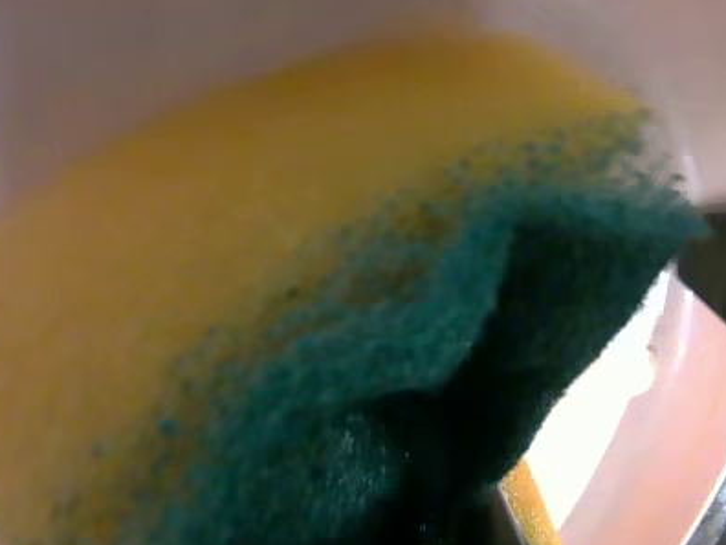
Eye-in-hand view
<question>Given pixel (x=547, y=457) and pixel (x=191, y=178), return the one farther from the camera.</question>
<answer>Pixel (x=547, y=457).</answer>
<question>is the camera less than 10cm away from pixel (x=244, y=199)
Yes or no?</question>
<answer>Yes.</answer>
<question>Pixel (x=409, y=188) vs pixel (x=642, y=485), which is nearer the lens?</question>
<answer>Pixel (x=409, y=188).</answer>
